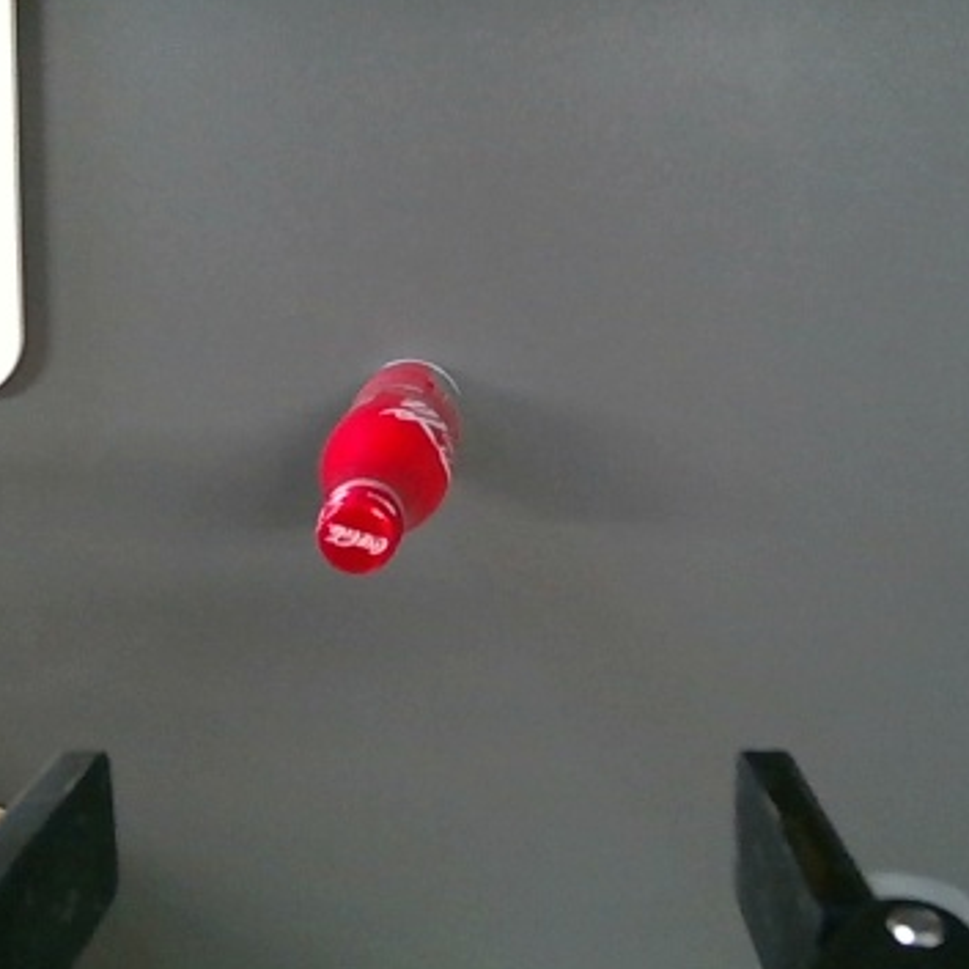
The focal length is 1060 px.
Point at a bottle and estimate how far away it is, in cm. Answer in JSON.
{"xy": [391, 448], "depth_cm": 40.0}
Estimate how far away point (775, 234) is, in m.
0.498
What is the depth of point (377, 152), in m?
0.496
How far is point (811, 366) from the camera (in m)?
0.509
